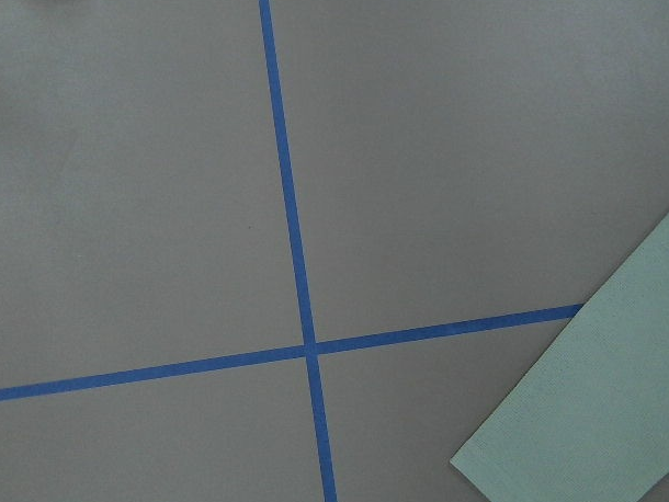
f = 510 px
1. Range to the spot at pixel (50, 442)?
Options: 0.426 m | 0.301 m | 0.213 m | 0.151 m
0.426 m
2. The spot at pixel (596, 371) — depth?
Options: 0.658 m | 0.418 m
0.418 m
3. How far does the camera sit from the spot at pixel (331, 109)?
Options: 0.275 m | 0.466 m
0.466 m
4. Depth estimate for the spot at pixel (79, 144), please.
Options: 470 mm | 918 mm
470 mm
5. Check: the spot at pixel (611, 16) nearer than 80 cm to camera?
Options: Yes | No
Yes
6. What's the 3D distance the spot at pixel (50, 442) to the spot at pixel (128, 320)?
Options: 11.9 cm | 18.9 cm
11.9 cm
